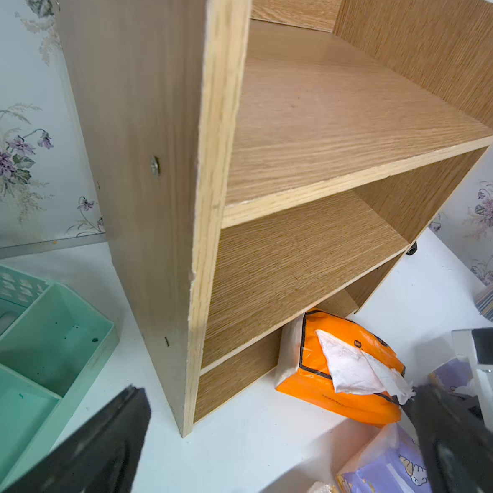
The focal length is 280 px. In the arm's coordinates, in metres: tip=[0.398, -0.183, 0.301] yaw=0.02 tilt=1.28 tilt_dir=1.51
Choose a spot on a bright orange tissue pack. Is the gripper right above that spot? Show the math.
Bright orange tissue pack: pixel (302, 373)
Where the gripper would land: below the picture
Error right in the picture ≈ 0.085 m
Error up in the picture ≈ 0.104 m
Picture right, in the arm's axes = (cos(yaw), sin(yaw)) = (cos(0.02), sin(0.02)) = (1.000, 0.020)
Picture up, in the arm's axes = (-sin(yaw), cos(yaw)) = (-0.020, 1.000)
Move = error right × picture right + error up × picture up = 0.085 × (1.000, 0.020) + 0.104 × (-0.020, 1.000) = (0.083, 0.106) m
New position = tip + move = (0.398, -0.183) + (0.083, 0.106) = (0.481, -0.077) m
Length of the move = √(0.083² + 0.106²) = 0.135 m
Lined up (within 0.02 m)? 0.135 ≥ 0.02, so no
